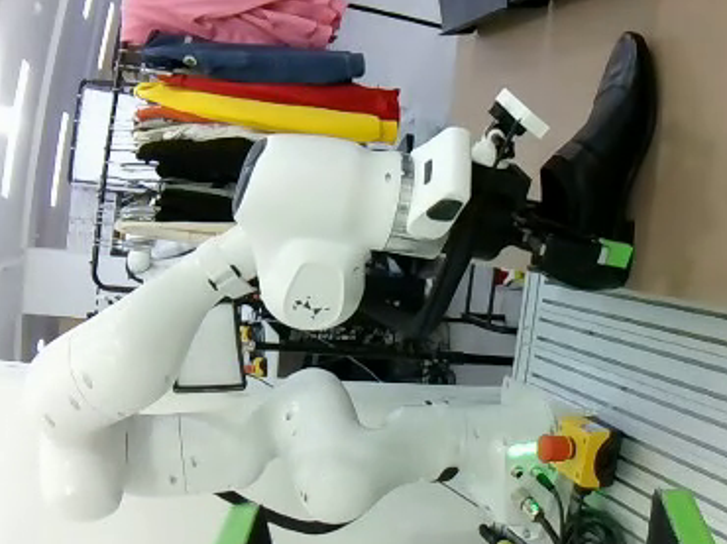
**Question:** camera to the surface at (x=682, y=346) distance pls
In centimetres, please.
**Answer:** 79 cm

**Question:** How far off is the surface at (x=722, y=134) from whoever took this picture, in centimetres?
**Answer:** 58 cm

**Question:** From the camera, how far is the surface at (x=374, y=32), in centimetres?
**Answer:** 457 cm

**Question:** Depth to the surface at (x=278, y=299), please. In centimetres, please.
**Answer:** 59 cm

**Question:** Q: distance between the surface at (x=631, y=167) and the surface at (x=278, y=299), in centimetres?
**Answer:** 37 cm

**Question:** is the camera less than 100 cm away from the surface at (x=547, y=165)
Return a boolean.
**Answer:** True

